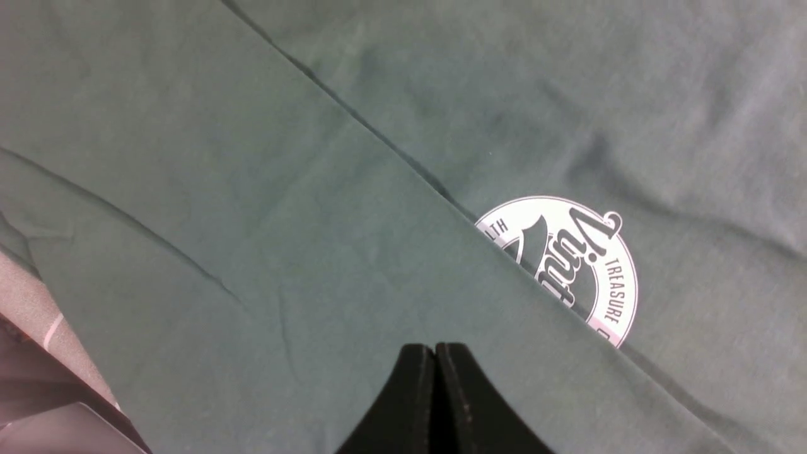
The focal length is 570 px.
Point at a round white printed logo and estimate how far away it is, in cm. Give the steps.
Position in the image: (567, 264)
Endpoints: (518, 198), (638, 299)
Size in the image = √((638 − 518)² + (299 − 198)²) = 157 px
True size ≈ 6.8 cm
Depth = focal length × true size ÷ size in the image = 570 × 6.8 ÷ 157 = 24.7 cm
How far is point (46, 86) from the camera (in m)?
0.292
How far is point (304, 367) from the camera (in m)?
0.259
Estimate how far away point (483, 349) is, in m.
0.258
